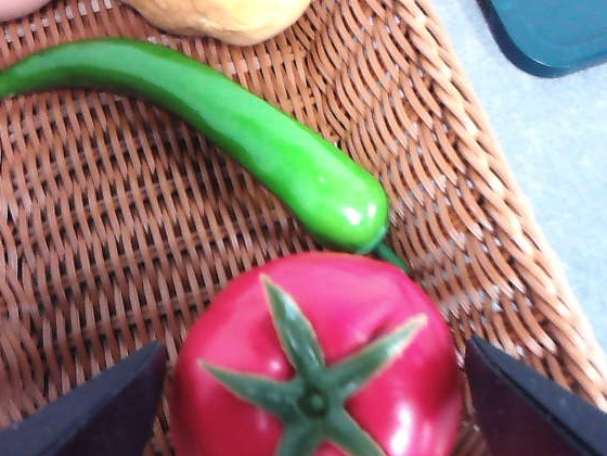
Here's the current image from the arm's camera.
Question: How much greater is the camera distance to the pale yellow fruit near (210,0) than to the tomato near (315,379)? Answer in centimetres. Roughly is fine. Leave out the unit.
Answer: 6

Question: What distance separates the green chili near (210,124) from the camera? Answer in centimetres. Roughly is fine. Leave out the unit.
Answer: 18

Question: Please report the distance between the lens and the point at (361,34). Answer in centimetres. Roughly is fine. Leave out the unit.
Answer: 19

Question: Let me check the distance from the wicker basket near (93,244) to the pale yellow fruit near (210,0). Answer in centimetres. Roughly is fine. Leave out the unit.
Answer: 10

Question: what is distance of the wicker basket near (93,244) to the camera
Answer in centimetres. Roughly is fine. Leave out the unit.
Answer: 19

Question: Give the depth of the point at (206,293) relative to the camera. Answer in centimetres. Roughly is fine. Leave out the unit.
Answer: 19

